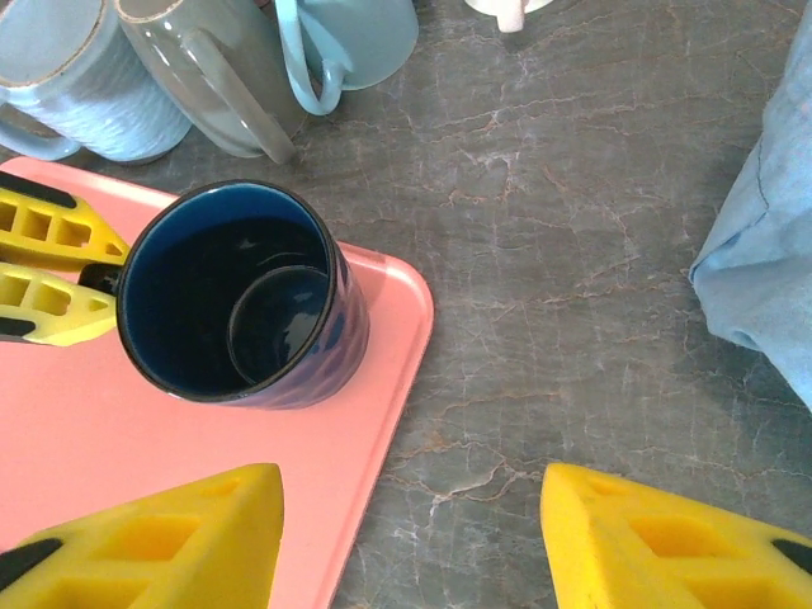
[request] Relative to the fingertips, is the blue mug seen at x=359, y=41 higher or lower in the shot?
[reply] higher
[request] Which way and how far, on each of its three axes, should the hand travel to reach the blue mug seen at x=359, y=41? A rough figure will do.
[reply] left by 31 millimetres / up by 83 millimetres / forward by 266 millimetres
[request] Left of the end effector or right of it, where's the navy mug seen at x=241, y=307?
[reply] left
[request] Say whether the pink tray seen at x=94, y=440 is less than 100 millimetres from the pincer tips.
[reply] no
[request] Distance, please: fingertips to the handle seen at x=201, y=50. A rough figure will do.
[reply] 258 millimetres
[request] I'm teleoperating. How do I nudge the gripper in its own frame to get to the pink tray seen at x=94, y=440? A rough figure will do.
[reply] left by 195 millimetres / down by 137 millimetres / forward by 164 millimetres
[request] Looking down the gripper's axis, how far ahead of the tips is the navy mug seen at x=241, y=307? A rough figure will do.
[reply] 159 millimetres
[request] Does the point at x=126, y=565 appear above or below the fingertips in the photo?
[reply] below
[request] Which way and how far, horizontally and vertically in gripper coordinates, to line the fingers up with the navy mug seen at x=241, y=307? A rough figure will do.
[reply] left by 88 millimetres / down by 43 millimetres
